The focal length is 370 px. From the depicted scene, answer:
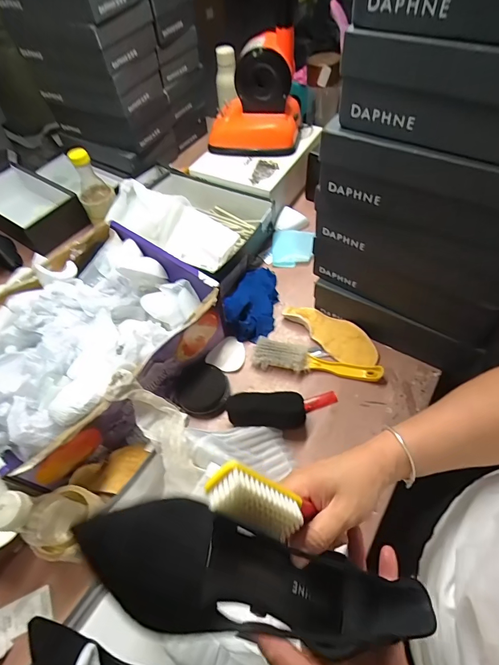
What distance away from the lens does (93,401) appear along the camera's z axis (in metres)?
0.512

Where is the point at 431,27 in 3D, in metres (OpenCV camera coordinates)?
(0.156, -0.263, 0.317)

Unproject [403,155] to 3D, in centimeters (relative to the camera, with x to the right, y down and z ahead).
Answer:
(17.2, -19.9, 41.4)

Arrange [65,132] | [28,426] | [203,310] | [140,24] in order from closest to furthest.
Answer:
[28,426] < [203,310] < [140,24] < [65,132]

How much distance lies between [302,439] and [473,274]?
35.0 cm

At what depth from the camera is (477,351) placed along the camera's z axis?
0.571 m

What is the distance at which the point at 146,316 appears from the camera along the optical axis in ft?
2.219

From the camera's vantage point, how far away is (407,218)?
0.469 metres

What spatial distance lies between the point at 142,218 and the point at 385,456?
2.306 ft

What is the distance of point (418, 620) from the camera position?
25.6 centimetres

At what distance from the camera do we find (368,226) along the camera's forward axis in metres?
0.519

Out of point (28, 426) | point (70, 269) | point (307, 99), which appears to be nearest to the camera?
point (28, 426)

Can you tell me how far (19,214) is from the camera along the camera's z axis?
1059 millimetres

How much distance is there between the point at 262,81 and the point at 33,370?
73.1 centimetres

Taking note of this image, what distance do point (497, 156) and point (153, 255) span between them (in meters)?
0.520

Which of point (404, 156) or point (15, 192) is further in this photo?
point (15, 192)

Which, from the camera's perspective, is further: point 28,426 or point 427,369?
point 427,369

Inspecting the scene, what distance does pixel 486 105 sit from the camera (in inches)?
13.53

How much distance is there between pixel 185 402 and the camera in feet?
2.059

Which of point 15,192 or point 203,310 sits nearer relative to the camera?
point 203,310

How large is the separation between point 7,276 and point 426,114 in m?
0.913

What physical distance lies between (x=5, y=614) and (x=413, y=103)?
809mm

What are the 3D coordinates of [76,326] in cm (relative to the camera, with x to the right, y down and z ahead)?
(-29.2, -1.0, 62.3)
